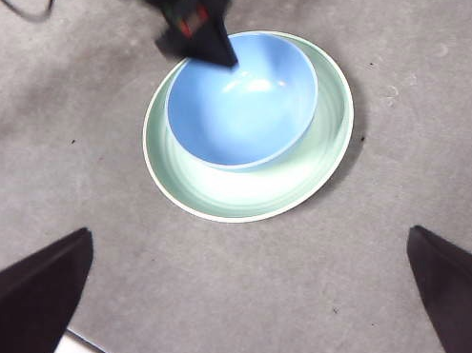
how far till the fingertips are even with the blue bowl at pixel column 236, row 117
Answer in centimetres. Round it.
~30 cm
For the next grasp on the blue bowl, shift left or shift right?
left
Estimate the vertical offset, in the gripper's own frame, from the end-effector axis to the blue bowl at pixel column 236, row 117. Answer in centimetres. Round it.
6 cm down
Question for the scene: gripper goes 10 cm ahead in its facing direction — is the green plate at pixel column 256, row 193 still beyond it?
yes
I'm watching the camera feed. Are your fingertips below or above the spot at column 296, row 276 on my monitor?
above
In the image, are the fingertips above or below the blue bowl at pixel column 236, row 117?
below
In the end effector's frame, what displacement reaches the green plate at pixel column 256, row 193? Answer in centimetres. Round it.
1 cm to the right, 12 cm down, 24 cm forward
